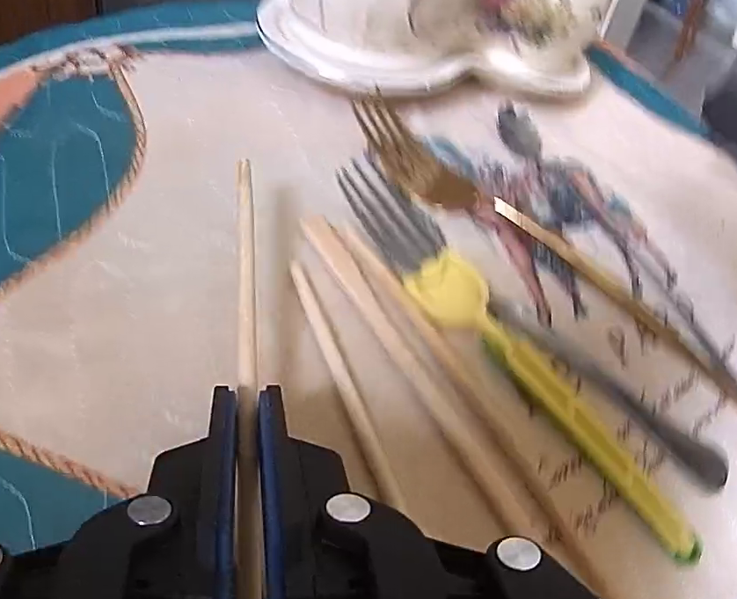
The camera is separated from the spot at (227,173) by 189 mm.
Between the spot at (124,137) and the spot at (419,73), the nearer to the camera turns out to be the spot at (124,137).
The distance from the camera to the spot at (629,189) minus the distance to the spot at (78,429) comes out to 125 mm.
Of the spot at (302,244) and the spot at (66,572), the more remote from the camera is the spot at (302,244).
